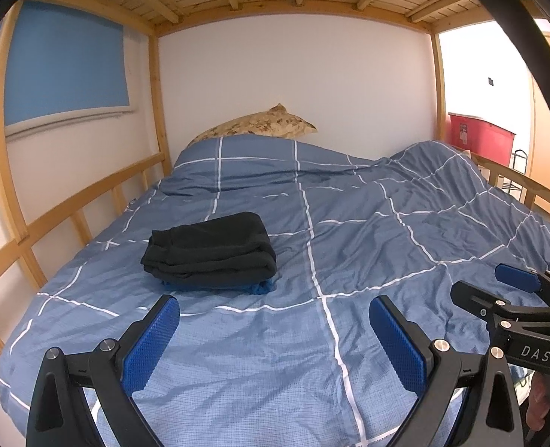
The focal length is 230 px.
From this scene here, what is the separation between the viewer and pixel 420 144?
1150 mm

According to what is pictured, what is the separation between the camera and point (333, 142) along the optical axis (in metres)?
1.324

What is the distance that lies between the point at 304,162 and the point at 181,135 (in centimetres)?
83.9

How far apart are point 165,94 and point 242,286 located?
1367mm

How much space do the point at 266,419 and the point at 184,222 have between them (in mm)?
635

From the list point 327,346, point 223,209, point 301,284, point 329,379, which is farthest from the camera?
point 223,209

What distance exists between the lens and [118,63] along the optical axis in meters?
0.815

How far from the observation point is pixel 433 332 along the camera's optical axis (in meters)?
0.301

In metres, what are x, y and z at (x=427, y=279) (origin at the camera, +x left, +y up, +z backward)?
(-0.343, -0.122, -0.428)

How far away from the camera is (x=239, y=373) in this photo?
27.2 centimetres

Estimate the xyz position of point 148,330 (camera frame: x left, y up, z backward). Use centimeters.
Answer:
(5.2, -4.3, -7.7)

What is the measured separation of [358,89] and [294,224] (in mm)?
1076

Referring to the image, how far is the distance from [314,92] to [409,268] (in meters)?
1.148

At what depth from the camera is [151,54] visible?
3.326ft

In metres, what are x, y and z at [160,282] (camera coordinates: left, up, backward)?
(0.258, -0.131, -0.465)

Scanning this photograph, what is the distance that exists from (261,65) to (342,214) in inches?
41.23

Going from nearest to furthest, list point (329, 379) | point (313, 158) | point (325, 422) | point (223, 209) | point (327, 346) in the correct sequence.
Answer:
1. point (325, 422)
2. point (329, 379)
3. point (327, 346)
4. point (223, 209)
5. point (313, 158)

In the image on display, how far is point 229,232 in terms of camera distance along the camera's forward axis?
49.5 centimetres

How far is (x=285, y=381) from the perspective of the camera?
0.831 ft

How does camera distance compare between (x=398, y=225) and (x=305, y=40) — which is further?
(x=305, y=40)

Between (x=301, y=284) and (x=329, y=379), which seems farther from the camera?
(x=301, y=284)

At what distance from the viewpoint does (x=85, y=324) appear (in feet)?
1.026

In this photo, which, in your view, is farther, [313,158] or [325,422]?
[313,158]
